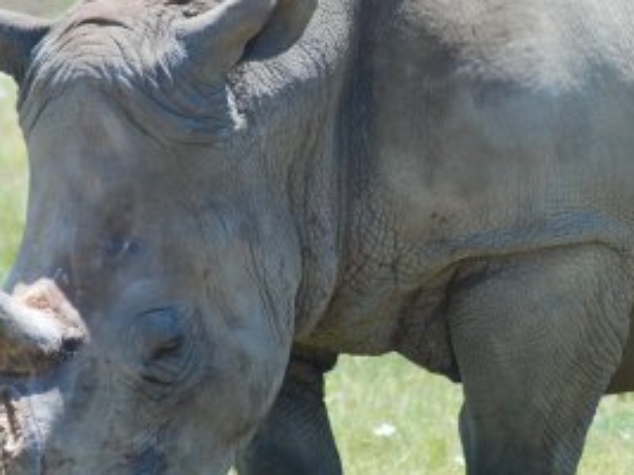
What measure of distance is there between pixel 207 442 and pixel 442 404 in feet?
21.4

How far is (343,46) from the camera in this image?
1148 centimetres

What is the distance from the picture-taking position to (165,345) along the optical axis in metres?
10.8

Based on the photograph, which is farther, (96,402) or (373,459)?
(373,459)

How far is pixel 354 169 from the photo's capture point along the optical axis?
38.2ft

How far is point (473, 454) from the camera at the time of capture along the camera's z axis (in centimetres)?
1201

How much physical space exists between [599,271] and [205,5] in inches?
45.7

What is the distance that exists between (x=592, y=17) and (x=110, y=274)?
1.58 m

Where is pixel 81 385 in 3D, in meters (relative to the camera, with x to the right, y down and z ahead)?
(-0.47, 0.30, 10.52)

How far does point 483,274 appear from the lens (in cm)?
1172

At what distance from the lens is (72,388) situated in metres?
10.5

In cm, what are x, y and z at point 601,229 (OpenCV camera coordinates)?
(64, -2, 1171)

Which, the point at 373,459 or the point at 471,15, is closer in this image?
the point at 471,15

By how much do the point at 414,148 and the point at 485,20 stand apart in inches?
12.8

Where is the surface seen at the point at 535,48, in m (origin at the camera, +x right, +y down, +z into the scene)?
(0.48, -0.42, 11.55)

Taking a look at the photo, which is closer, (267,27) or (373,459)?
(267,27)

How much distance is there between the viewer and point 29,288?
421 inches

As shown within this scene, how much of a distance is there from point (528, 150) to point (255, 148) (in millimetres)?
690

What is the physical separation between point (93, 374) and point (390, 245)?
1.29m

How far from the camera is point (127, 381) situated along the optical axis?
10.6 meters

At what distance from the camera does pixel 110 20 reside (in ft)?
36.5
